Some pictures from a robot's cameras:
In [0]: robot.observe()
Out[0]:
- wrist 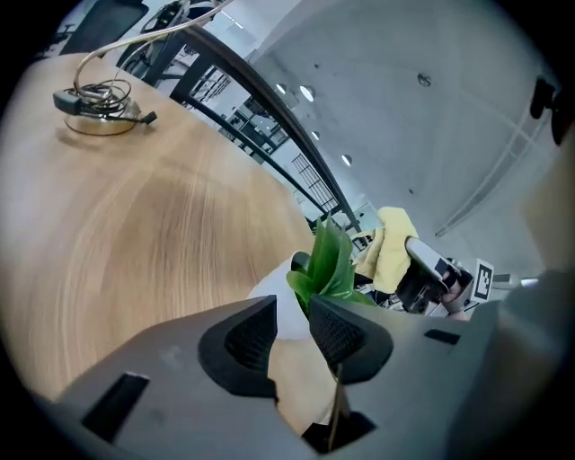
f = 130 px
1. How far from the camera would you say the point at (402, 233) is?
About 6.7 inches from the camera.
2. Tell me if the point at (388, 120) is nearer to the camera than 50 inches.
No
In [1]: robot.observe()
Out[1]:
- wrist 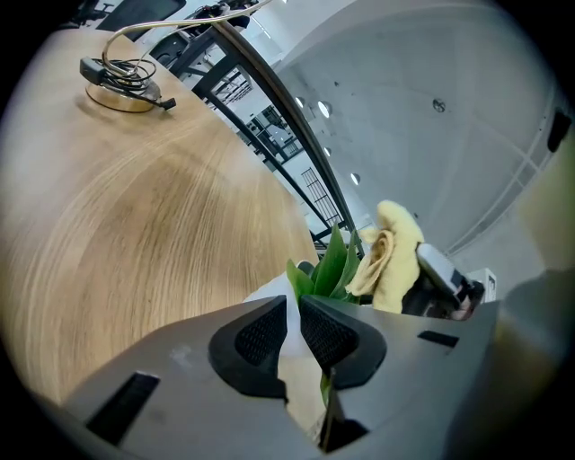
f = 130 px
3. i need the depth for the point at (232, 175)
Approximately 11.9 inches.
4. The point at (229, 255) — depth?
About 7.5 inches from the camera.
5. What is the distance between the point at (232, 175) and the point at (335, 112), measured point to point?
approx 248.7 inches
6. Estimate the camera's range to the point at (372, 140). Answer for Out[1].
I'd estimate 144.0 inches.
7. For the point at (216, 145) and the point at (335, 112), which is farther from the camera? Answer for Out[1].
The point at (335, 112) is the farther one.
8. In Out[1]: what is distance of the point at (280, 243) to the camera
The camera is 13.9 inches from the point at (280, 243).
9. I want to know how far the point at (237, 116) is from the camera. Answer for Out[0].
Approximately 210.5 inches.
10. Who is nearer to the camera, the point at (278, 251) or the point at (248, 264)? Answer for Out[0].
The point at (248, 264), I think.
